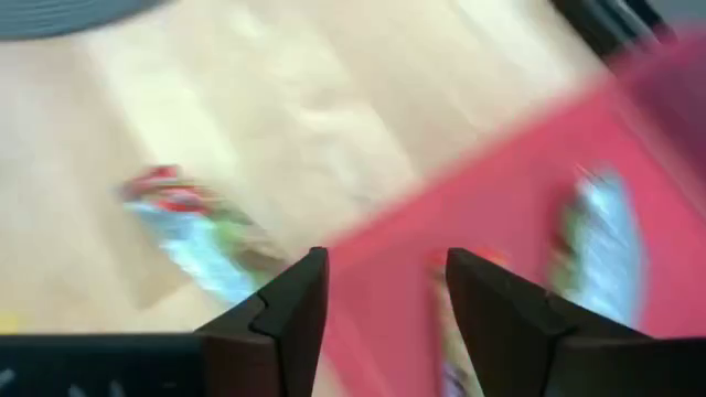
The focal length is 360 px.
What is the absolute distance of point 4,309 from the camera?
7.98 inches

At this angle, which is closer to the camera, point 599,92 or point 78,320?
point 78,320

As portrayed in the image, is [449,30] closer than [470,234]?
No

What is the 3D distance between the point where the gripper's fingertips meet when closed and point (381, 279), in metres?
0.106

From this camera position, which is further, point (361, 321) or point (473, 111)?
point (473, 111)

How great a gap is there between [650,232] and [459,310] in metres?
0.199

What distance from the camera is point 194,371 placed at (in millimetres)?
36

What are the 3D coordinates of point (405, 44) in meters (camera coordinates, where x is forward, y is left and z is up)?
(0.241, -0.035, 0.105)

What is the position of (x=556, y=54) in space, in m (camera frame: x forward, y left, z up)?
(0.243, -0.139, 0.100)

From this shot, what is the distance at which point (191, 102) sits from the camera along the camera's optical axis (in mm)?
228

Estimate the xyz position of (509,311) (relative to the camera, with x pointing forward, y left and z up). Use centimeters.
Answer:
(7.2, -3.1, -2.3)

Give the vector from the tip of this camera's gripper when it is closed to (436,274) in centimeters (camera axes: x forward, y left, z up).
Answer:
(10.3, -3.8, -2.5)

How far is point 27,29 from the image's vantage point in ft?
0.770

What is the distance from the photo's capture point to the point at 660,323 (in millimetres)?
209

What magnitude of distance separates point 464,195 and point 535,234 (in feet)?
0.160

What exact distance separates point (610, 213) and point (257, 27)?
255 mm

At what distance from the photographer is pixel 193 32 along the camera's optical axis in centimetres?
23.8

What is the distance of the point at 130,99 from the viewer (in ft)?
0.747

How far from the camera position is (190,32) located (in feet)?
0.781

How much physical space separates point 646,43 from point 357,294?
0.249 m

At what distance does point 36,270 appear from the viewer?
0.207 metres

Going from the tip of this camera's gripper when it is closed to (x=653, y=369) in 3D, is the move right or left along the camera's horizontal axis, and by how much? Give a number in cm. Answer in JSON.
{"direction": "right", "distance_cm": 2.5}

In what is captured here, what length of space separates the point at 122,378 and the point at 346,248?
17.9 centimetres

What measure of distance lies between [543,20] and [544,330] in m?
0.259

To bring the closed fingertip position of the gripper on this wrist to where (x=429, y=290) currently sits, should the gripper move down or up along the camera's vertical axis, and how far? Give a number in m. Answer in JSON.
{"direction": "down", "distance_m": 0.035}
